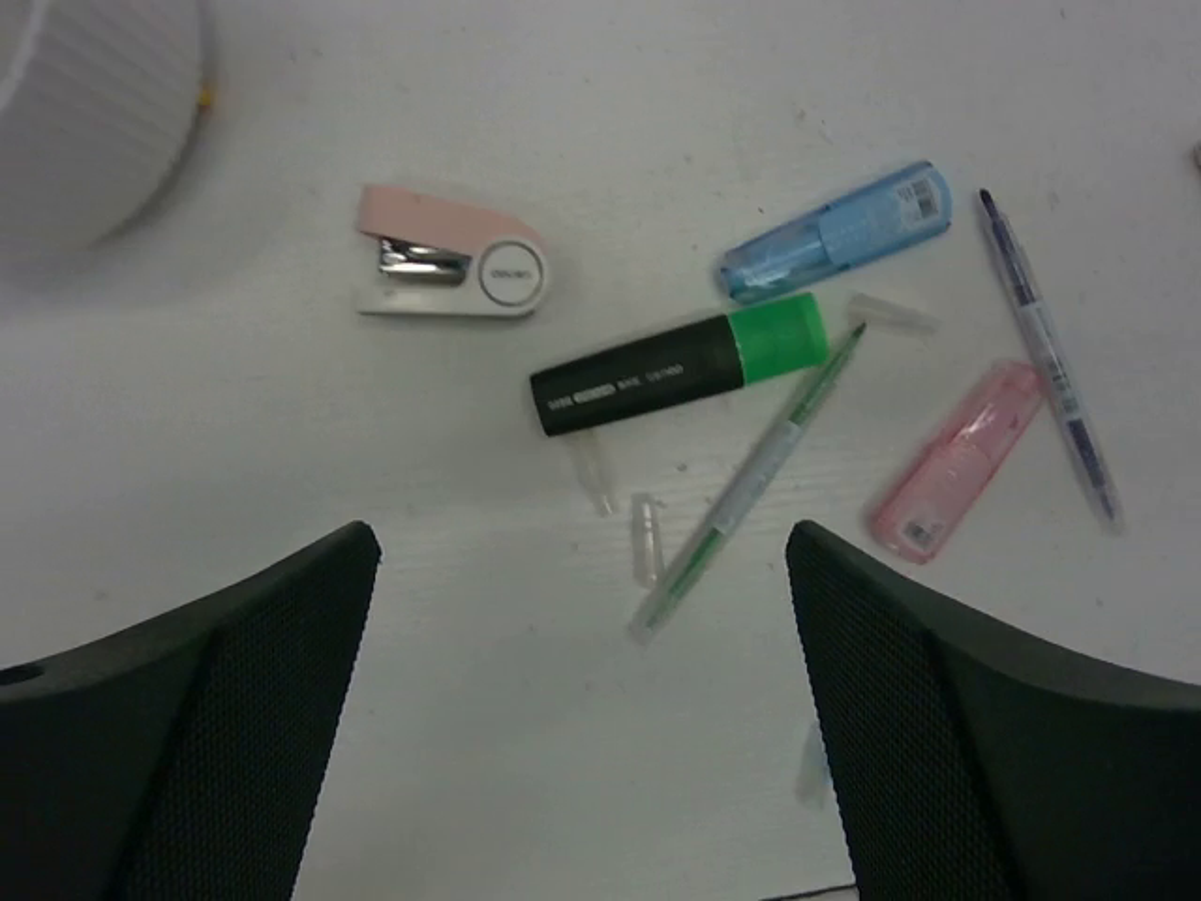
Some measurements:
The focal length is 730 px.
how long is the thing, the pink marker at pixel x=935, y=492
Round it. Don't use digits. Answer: nine centimetres
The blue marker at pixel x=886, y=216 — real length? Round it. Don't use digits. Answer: nine centimetres
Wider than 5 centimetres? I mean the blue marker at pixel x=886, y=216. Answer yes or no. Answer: no
